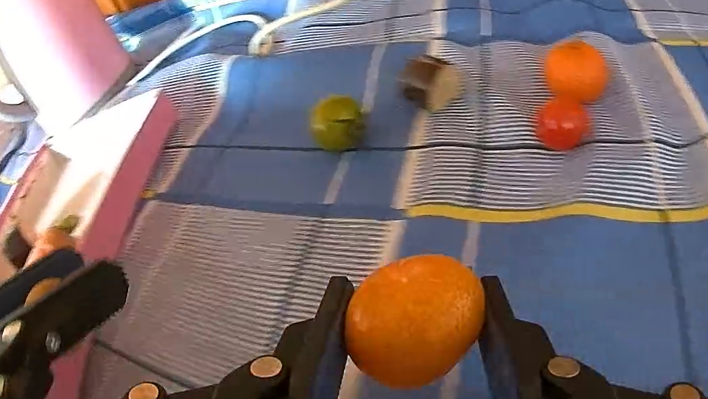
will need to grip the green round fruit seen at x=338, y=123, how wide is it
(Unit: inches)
1.3 inches
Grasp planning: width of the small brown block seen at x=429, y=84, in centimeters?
3.6 centimeters
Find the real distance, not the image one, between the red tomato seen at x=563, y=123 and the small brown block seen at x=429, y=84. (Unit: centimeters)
8.0 centimeters
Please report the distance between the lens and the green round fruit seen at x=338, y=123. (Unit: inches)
9.0 inches
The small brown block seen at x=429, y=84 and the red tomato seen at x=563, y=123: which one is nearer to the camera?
the red tomato
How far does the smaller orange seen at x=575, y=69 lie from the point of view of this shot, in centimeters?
21.5 centimeters
